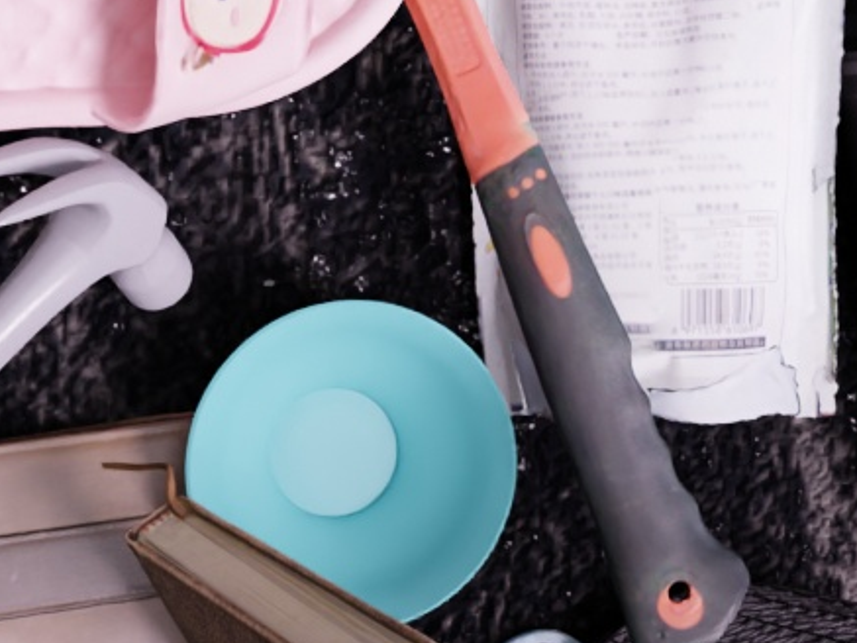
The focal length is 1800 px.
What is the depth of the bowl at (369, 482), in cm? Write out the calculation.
Edges: (225, 362), (506, 524)
Physical size ≈ 12.2 cm
Size in the image = √((506 − 225)² + (524 − 362)²) = 324 px
Depth = focal length × physical size / size in the image = 1800 × 12.2 / 324 = 67.8 cm
